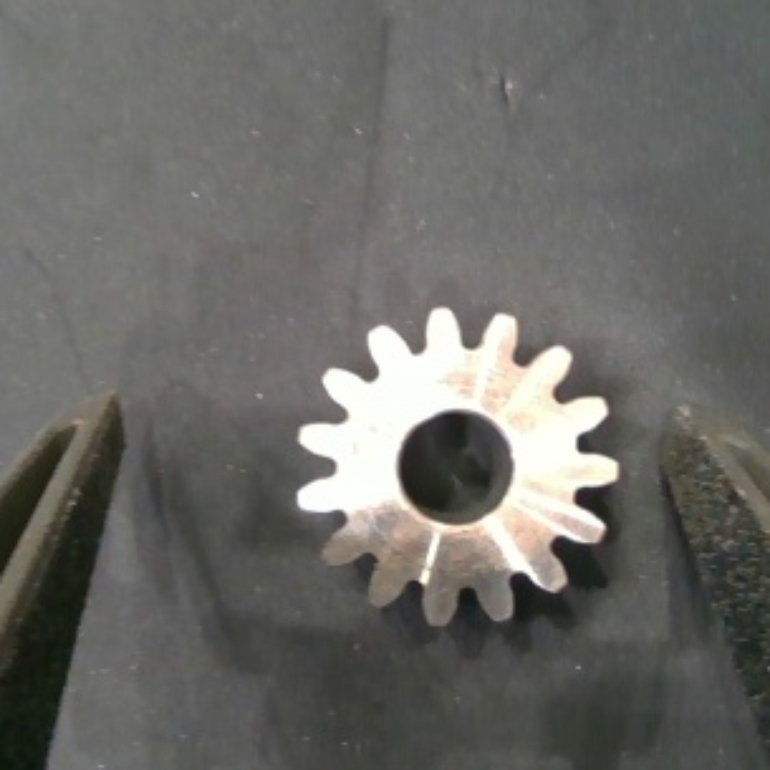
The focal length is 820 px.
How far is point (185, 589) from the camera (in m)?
0.138
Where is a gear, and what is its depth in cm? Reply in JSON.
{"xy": [463, 465], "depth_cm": 13.2}
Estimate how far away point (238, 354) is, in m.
0.136
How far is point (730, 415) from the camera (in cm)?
13.1
